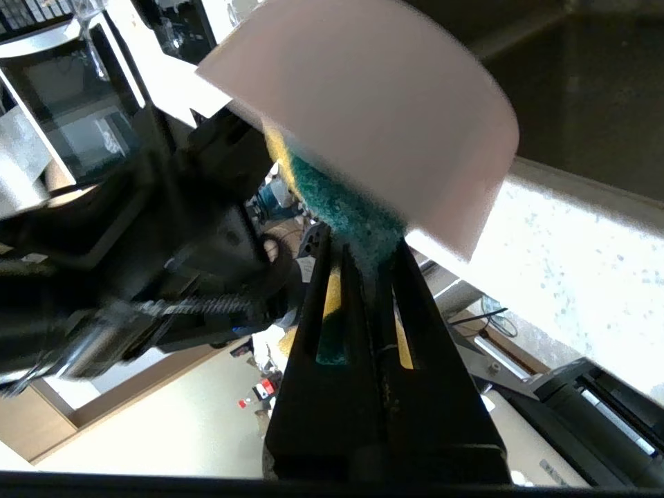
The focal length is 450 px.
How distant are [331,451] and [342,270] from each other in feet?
0.137

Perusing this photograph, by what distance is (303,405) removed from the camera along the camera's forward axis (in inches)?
2.97

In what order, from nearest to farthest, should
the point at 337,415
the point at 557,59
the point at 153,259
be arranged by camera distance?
the point at 337,415, the point at 153,259, the point at 557,59

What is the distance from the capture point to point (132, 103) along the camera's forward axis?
44.70 inches

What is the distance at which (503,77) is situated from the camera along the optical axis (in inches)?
13.38

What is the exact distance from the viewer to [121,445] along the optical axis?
11.017ft

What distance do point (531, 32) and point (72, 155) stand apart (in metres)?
1.144

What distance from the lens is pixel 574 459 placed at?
0.394 m

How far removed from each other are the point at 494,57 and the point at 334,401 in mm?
356

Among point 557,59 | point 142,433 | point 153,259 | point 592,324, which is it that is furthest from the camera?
point 142,433

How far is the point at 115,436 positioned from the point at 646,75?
3.950m

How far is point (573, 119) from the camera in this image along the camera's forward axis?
0.276 meters

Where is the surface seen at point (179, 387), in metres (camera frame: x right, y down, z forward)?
(-1.264, 1.142, 3.609)

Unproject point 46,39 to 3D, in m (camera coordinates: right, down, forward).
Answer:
(-0.622, -0.457, 0.940)

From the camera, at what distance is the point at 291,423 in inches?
2.87

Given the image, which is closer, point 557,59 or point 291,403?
point 291,403

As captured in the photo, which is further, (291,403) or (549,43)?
(549,43)

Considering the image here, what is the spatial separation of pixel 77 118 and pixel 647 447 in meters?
1.267

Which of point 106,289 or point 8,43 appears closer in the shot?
point 106,289

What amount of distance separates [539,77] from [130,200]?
0.952ft

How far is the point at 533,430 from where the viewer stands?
41.1 cm

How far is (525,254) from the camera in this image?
0.831 feet

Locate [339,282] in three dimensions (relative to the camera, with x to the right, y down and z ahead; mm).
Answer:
(1, 8, 101)
